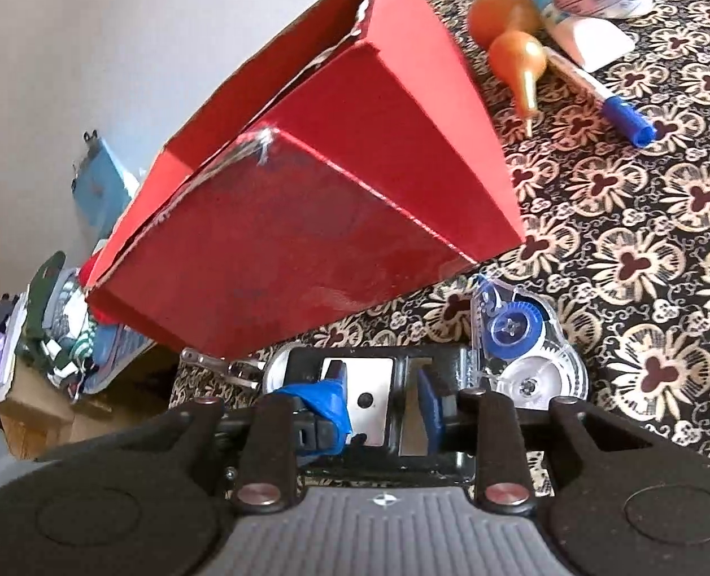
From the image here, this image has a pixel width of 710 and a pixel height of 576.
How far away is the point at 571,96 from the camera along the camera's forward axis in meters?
0.220

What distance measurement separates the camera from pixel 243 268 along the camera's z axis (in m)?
0.215

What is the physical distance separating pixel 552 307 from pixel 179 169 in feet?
1.205

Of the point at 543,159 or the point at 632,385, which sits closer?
the point at 632,385

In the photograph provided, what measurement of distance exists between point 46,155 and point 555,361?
3.979 ft

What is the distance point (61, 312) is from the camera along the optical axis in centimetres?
69.9

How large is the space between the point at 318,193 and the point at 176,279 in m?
0.108

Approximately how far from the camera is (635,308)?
0.143 m

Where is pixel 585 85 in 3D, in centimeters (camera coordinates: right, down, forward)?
(13.4, -11.9, 19.9)

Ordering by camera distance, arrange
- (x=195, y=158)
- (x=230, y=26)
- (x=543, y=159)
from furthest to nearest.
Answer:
(x=230, y=26)
(x=195, y=158)
(x=543, y=159)

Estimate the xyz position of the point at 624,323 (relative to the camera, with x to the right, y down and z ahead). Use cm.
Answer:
(10.8, 1.6, 14.5)

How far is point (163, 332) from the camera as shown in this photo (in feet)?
0.993

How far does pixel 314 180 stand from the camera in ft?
0.550

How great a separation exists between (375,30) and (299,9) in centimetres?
62.2

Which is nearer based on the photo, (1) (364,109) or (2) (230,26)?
(1) (364,109)

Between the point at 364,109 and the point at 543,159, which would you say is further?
the point at 543,159

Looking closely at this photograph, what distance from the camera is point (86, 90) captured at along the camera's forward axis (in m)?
0.721

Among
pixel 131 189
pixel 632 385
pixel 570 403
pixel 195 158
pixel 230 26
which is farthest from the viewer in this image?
pixel 131 189

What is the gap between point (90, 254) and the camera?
114.9 centimetres

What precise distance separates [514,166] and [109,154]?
89.5 cm

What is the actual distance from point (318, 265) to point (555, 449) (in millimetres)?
156

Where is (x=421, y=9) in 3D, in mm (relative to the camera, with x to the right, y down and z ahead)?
(39, -177, 223)

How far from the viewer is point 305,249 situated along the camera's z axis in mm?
202
